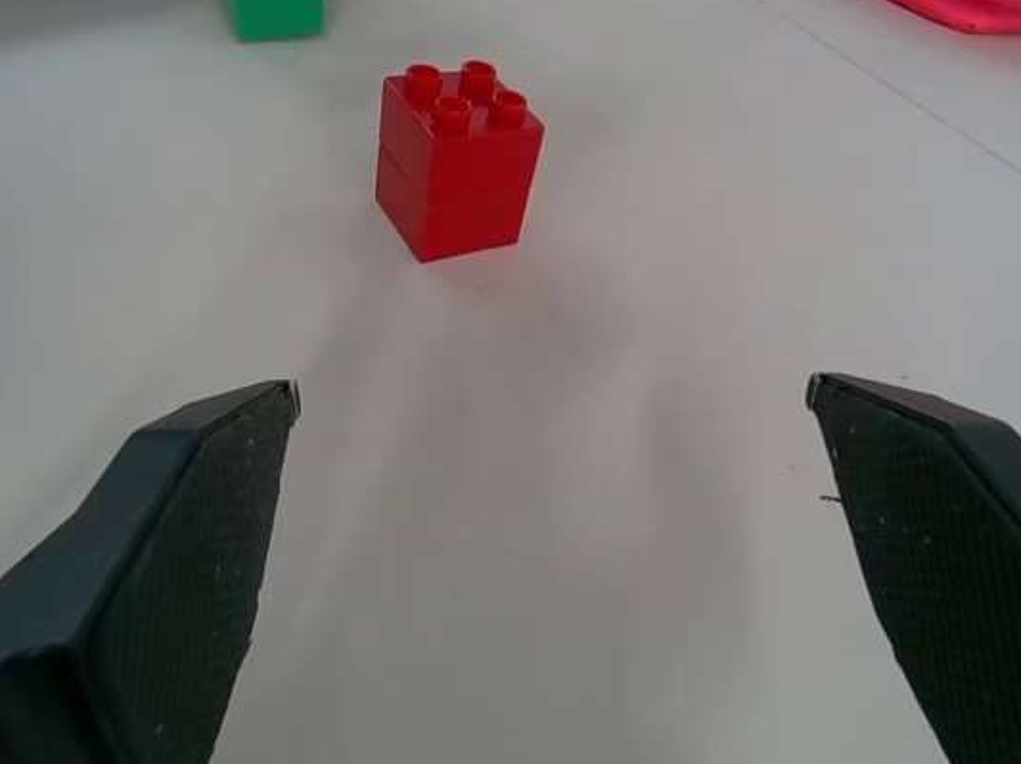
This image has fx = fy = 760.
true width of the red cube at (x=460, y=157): 4.4 cm
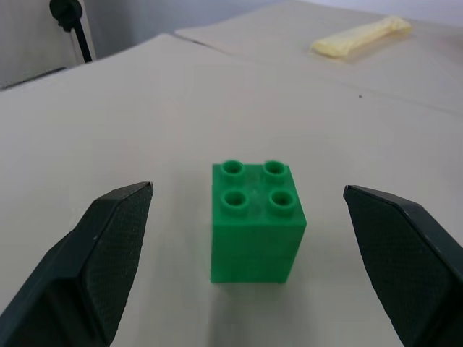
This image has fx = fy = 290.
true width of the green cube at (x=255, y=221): 3.0 cm
